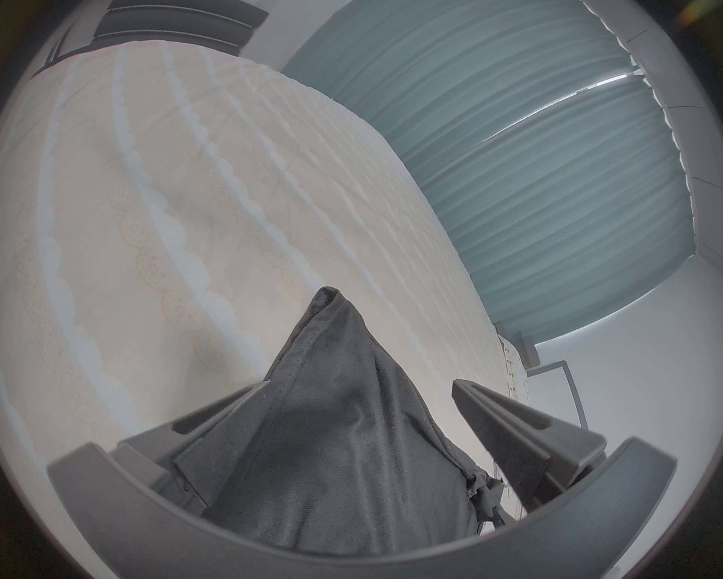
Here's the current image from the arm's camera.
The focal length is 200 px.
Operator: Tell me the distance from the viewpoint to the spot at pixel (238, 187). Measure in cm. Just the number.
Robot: 14.1
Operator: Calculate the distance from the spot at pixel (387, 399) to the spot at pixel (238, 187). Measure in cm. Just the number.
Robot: 23.3
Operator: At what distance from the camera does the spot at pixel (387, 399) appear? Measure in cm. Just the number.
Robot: 16.6
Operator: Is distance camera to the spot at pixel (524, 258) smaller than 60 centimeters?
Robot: no
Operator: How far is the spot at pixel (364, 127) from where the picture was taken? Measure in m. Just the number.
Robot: 0.681
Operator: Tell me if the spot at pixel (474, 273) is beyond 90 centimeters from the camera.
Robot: yes
